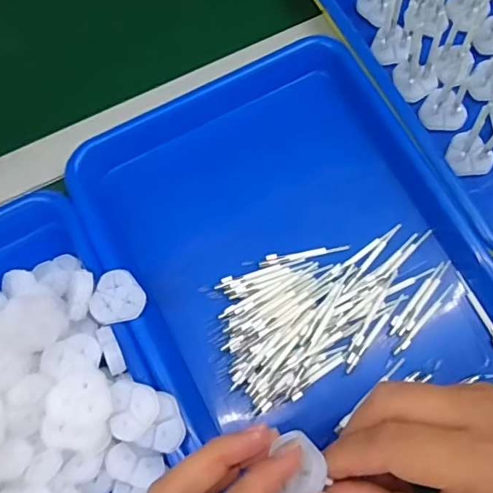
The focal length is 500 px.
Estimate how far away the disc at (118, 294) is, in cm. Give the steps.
Opposite edges: (90, 299), (146, 299)
Actual size ≈ 4.0 cm
Size in the image = 146 - 90 = 56 px
Depth = focal length × actual size / size in the image = 500 × 4.0 / 56 = 35.7 cm
